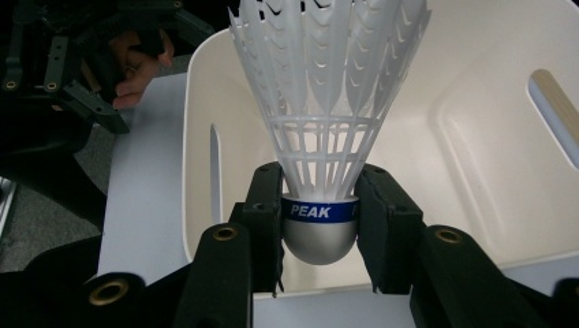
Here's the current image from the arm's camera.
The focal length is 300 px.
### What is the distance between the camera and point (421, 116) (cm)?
approximately 32.6 cm

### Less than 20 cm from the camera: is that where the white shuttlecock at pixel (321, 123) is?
yes

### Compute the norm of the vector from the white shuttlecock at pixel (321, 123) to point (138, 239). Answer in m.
approximately 0.291 m

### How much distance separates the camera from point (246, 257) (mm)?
approximately 61 mm

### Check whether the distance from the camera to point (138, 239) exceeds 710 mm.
no

